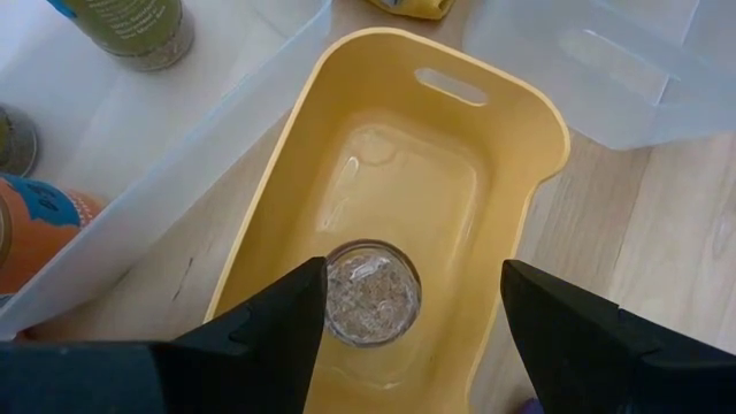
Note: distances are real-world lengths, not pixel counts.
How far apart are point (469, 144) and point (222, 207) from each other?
0.129 meters

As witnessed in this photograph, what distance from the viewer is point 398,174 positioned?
0.633 ft

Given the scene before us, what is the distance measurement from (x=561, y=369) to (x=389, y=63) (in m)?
0.126

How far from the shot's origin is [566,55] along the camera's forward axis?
21.5 centimetres

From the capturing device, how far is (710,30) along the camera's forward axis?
9.01 inches

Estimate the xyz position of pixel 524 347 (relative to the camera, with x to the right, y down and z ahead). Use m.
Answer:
(0.038, 0.034, 0.091)

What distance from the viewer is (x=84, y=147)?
0.179 metres

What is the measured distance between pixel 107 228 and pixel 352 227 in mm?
101

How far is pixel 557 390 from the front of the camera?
7.8 cm

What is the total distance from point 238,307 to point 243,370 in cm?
2.1

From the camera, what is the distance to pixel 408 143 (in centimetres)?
19.5

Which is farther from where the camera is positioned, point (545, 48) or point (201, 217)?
point (545, 48)

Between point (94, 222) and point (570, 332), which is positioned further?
point (94, 222)

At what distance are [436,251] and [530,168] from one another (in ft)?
0.198

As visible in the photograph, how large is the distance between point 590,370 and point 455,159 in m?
0.141

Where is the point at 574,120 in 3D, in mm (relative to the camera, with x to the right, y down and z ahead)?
(116, -52, 212)

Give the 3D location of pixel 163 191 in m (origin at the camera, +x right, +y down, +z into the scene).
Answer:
(-0.098, -0.009, 0.175)

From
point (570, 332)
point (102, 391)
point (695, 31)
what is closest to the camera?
point (102, 391)

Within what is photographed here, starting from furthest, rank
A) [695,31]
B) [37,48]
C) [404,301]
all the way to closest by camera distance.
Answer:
[695,31] → [37,48] → [404,301]

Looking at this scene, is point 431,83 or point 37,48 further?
point 37,48

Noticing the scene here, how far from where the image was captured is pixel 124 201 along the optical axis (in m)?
0.122

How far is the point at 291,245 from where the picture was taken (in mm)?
179

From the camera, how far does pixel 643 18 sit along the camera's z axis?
0.737 feet
